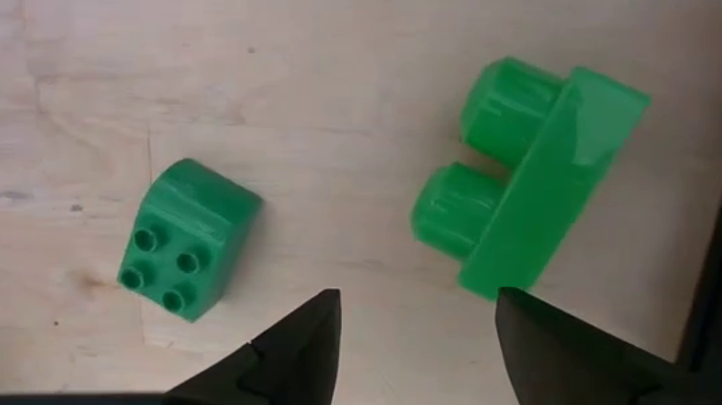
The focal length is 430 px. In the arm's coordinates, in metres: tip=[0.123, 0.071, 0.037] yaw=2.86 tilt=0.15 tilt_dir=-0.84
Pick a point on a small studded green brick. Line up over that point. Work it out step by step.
Small studded green brick: pixel (188, 238)
Where the gripper would land: (421, 247)
Offset right in the image ≈ -0.080 m
Offset up in the image ≈ 0.004 m
Image right, in the arm's axes = (cos(yaw), sin(yaw)) = (cos(2.86), sin(2.86)) = (-0.961, 0.278)
Image up, in the arm's axes = (-sin(yaw), cos(yaw)) = (-0.278, -0.961)
Move = offset right * image right + offset up * image up = -0.080 * (-0.961, 0.278) + 0.004 * (-0.278, -0.961) = (0.076, -0.026) m
Target = tip + move = (0.123, 0.071) + (0.076, -0.026) = (0.199, 0.045) m
Length of the move = sqrt(0.076^2 + (-0.026)^2) = 0.080 m
Already lined up (within 0.02 m)? 0.080 >= 0.02, so no
